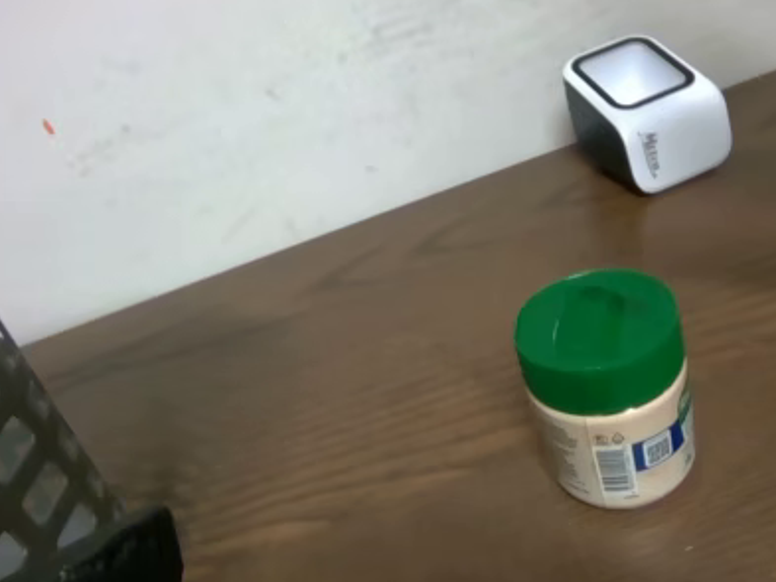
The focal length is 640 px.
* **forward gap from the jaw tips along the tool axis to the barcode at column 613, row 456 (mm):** 134
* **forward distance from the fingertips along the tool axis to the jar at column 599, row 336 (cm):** 14.8
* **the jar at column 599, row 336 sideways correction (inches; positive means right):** 1.8
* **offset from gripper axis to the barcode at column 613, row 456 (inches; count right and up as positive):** [2.1, -3.6]
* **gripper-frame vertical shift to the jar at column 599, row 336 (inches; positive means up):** -1.7
